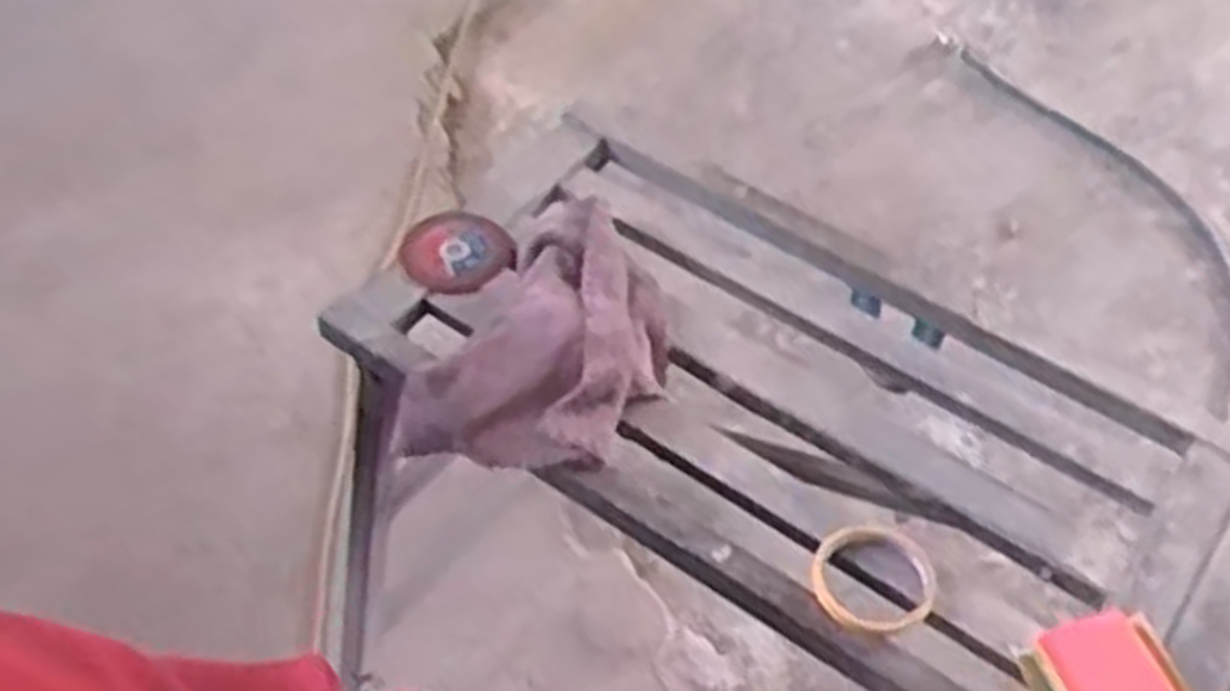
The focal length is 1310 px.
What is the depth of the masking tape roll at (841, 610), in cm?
93.5
